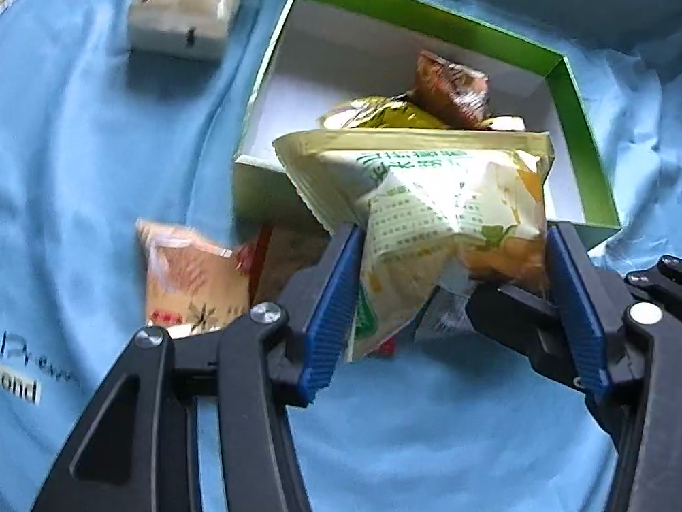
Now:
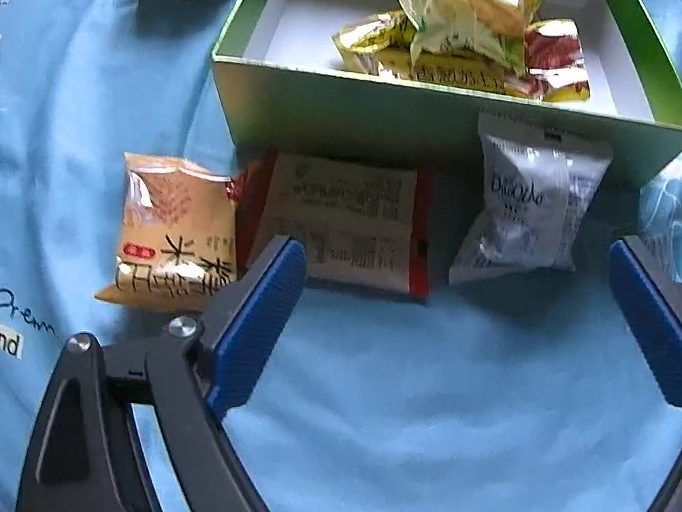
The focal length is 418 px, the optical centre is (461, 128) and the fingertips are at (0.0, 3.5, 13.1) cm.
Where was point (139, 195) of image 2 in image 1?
[160, 266]
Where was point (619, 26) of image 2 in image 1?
[559, 117]
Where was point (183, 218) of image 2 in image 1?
[202, 288]
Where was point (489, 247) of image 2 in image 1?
[450, 317]
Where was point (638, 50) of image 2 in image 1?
[575, 146]
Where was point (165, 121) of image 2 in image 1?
[167, 188]
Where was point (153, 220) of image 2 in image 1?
[175, 289]
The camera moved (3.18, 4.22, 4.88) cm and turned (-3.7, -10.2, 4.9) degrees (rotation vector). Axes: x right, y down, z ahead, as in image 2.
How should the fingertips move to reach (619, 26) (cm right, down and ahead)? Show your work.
Match in image 1: (559, 117)
Lens distortion: too large to triangulate
Depth by eye ≈ 32.4 cm
Right of the camera ≈ 13.1 cm
Down from the camera ≈ -8.5 cm
Offset = (right, down, depth) - fingertips = (13.1, -8.5, 32.4) - (0.0, 3.5, 13.1) = (13.1, -12.0, 19.3) cm
Would closing now pinch that exact spot? no
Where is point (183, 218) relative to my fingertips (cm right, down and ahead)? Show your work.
Match in image 1: (202, 288)
Lens distortion: large, but it mostly cancels out here
Corrected for the turn = (202, 288) rotated by (3.7, 10.2, -4.9) degrees = (311, 262)
Disparity in x = 311 - 183 = 128 px
Pixels from centre = 311 - 461 = -150 px
Depth = (focal length · move right - pixels from centre · move ahead) / disparity = (418 · 3.18 - (-150) · 4.88) / 128 = (1329.24 - (-732)) / 128 = 2061.24 / 128 = 16.1 cm
Right of the camera ≈ -13.0 cm
Down from the camera ≈ 4.2 cm
Offset = (right, down, depth) - fingertips = (-13.0, 4.2, 16.1) - (0.0, 3.5, 13.1) = (-13.0, 0.7, 3.0) cm
Would closing now pinch that exact spot? no
